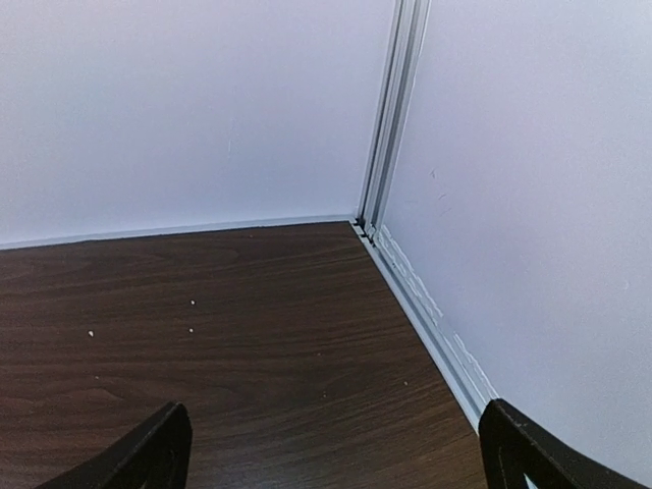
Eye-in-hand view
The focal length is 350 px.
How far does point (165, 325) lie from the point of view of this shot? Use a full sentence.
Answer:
Seen from the camera, point (165, 325) lies at a depth of 30.6 centimetres.
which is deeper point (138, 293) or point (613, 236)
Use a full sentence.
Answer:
Comparing point (613, 236) and point (138, 293), the more distant object is point (138, 293).
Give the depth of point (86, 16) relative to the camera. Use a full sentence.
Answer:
The estimated depth of point (86, 16) from the camera is 26.4 centimetres.
